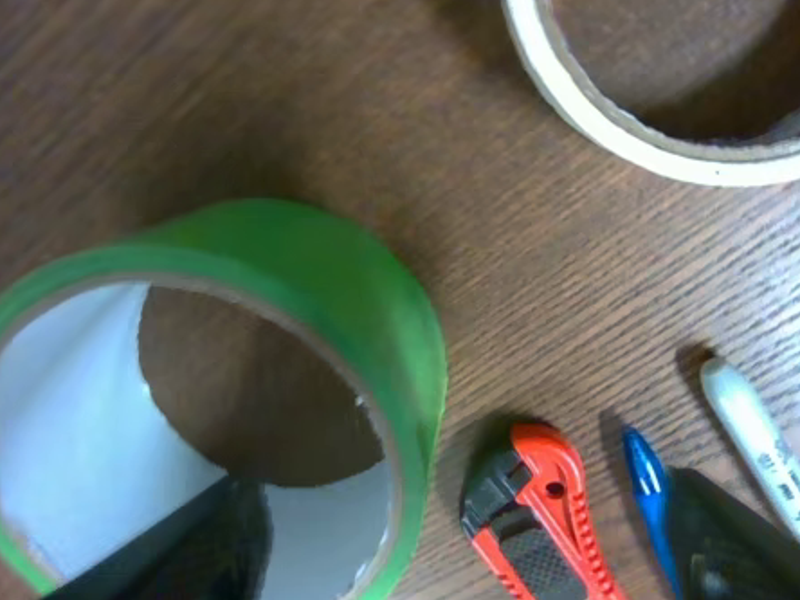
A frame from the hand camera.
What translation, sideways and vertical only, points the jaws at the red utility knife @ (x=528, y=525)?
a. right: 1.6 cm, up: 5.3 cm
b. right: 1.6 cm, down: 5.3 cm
b

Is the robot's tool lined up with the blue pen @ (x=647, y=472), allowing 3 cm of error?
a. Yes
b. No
b

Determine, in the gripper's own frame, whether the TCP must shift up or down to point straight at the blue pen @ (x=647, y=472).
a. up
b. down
b

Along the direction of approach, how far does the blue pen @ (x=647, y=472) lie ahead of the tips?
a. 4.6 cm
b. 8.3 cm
a

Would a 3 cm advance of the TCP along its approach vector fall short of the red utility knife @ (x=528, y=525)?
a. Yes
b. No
a

